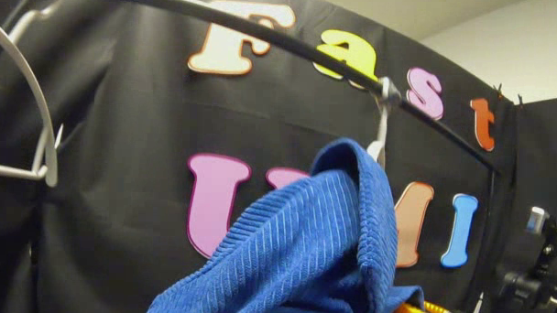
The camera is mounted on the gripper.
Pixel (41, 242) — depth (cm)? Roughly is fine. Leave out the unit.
45
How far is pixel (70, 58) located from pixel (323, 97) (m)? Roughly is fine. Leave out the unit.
0.64
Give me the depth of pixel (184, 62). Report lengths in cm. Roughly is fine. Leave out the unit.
67
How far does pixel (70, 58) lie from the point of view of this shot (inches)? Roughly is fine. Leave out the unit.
19
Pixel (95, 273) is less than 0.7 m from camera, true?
yes
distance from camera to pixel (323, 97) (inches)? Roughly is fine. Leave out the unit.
31
